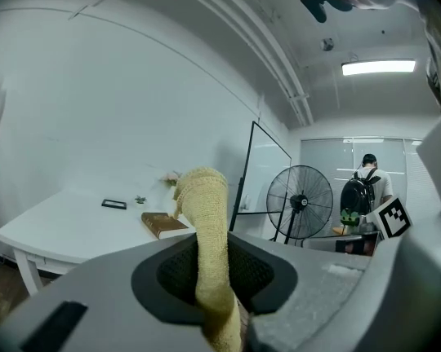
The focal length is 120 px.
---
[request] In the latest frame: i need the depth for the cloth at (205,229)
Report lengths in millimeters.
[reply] 86
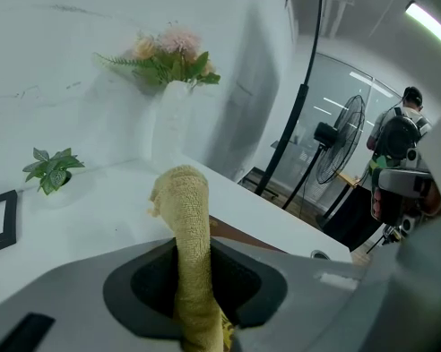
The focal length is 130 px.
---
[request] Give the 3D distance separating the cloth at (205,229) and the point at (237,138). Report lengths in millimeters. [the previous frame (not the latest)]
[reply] 1504
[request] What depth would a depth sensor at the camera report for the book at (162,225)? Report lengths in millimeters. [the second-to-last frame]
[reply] 524
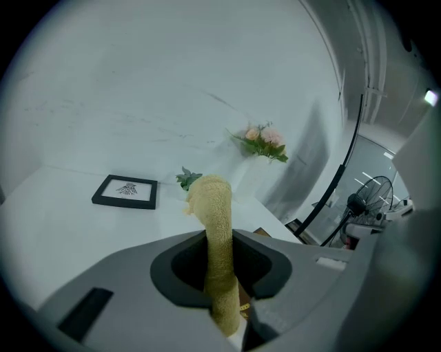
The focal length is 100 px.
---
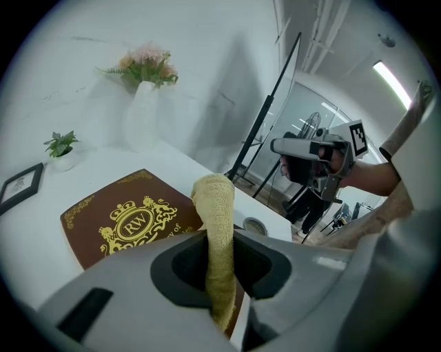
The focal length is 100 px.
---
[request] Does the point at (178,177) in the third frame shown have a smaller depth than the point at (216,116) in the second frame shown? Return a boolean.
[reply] true
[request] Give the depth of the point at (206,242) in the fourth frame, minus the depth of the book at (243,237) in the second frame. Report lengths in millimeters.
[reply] -83
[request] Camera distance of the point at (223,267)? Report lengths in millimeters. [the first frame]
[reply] 86
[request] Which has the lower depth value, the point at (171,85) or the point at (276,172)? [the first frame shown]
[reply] point at (171,85)
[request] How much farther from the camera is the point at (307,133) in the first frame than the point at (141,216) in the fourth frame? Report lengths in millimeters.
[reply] 2349
